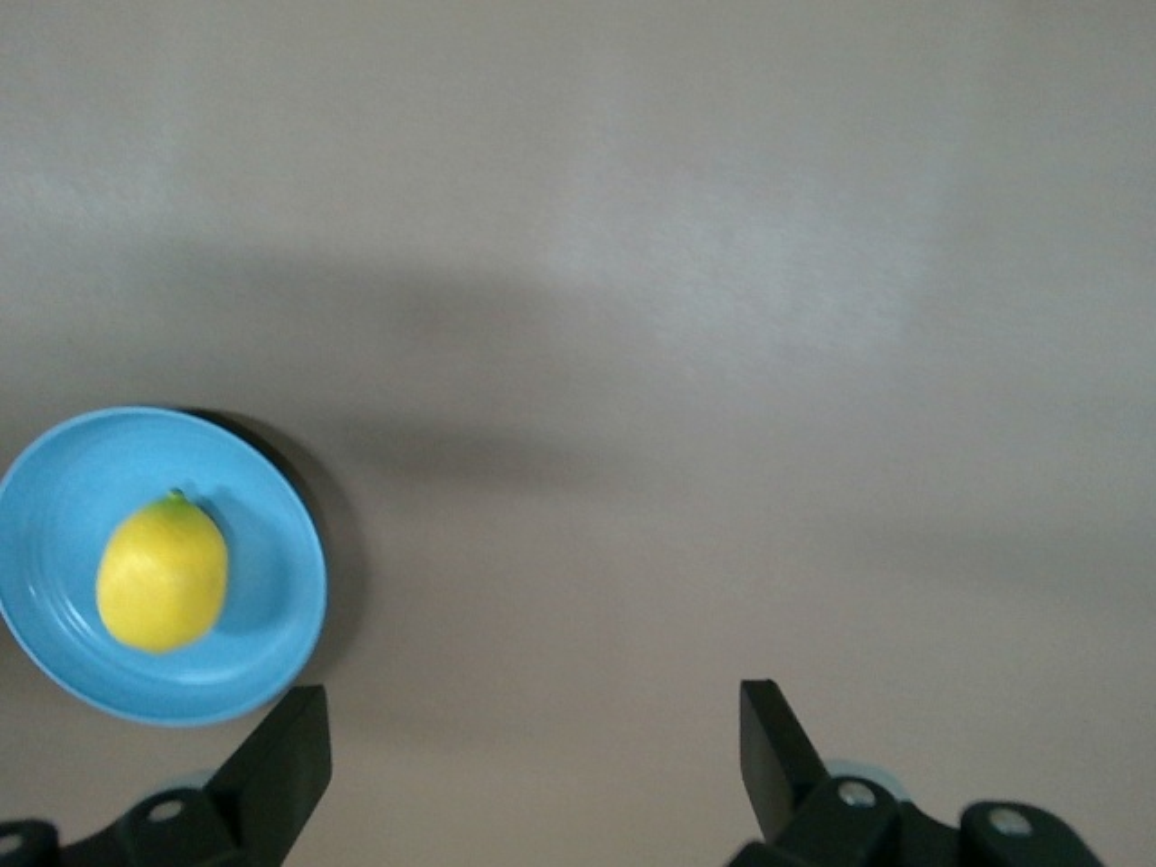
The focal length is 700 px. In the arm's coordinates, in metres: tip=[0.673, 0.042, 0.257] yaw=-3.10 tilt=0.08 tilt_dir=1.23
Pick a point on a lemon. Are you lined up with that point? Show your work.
Lemon: at (163, 578)
Where the gripper would land: (572, 455)
Gap right in the picture ~ -0.217 m
Gap up in the picture ~ -0.052 m
Picture right, in the arm's axes = (cos(yaw), sin(yaw)) = (cos(-3.10), sin(-3.10)) = (-0.999, -0.042)
Picture up, in the arm's axes = (-sin(yaw), cos(yaw)) = (0.042, -0.999)
Move = gap right * picture right + gap up * picture up = -0.217 * (-0.999, -0.042) + (-0.052) * (0.042, -0.999) = (0.215, 0.061) m
New position = tip + move = (0.673, 0.042) + (0.215, 0.061) = (0.888, 0.103) m
Distance to move = sqrt(0.215**2 + 0.061**2) = 0.223 m
Lined up (within 0.02 m)? 0.223 >= 0.02, so no
